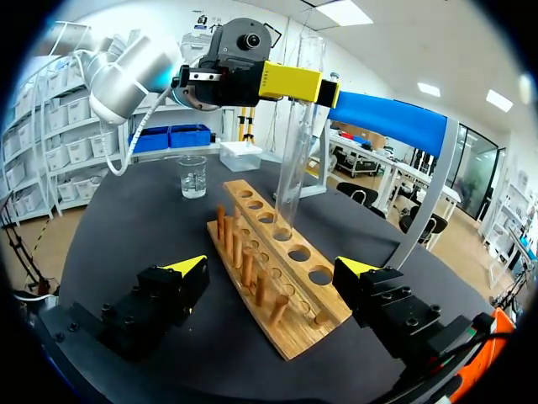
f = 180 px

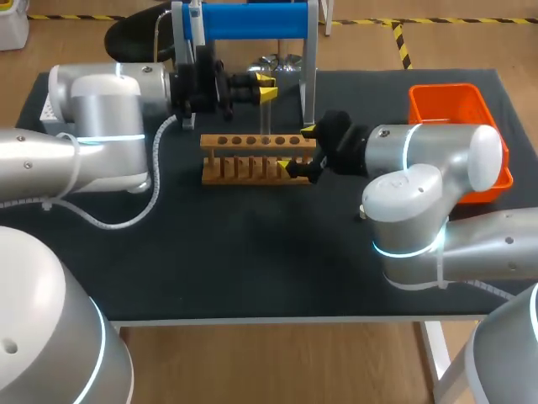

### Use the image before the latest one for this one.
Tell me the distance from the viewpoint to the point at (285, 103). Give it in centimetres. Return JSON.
{"answer_cm": 248.3}

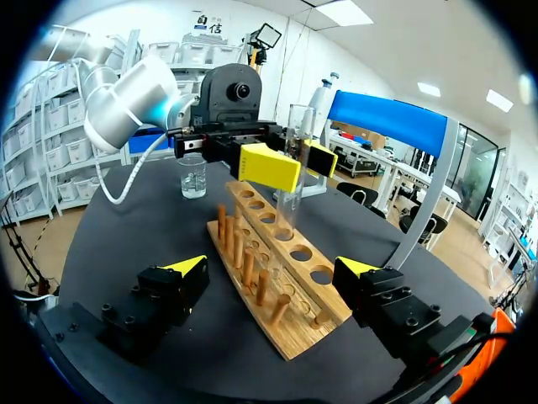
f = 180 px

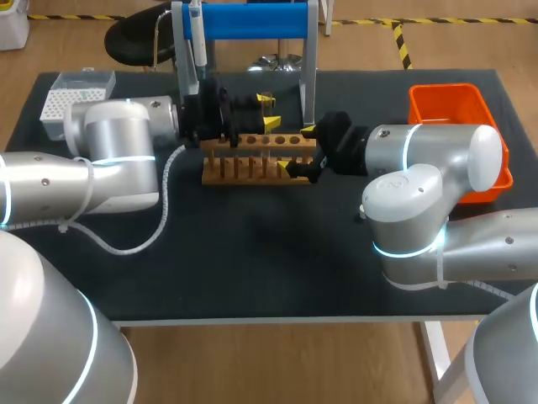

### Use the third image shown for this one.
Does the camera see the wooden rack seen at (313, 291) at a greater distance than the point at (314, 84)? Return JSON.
{"answer": false}

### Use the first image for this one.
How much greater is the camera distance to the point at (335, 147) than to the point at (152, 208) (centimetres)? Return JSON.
{"answer_cm": 286.4}

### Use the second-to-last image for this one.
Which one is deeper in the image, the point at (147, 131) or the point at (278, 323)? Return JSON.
{"answer": "point at (147, 131)"}

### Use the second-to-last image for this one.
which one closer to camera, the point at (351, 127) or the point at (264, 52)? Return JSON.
{"answer": "point at (264, 52)"}

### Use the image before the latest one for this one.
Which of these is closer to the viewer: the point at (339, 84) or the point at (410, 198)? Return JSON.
{"answer": "point at (410, 198)"}

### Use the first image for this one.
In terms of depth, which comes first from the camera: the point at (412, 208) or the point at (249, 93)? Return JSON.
{"answer": "point at (249, 93)"}

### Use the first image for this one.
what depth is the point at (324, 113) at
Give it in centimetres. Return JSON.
{"answer_cm": 30.0}

